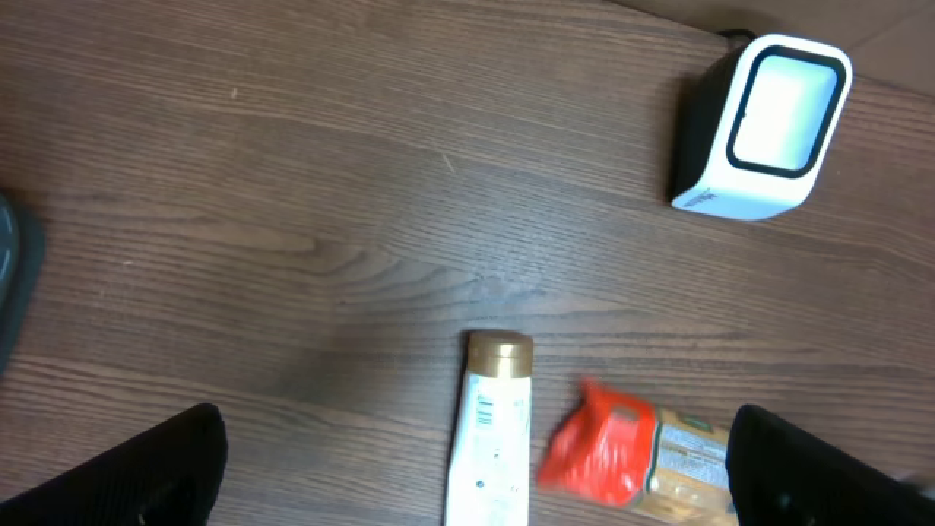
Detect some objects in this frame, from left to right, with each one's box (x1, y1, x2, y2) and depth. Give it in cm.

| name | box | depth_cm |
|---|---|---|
| white tube with gold cap | [444, 330, 533, 526] | 34.7 |
| white and black speaker | [672, 34, 853, 221] | 34.1 |

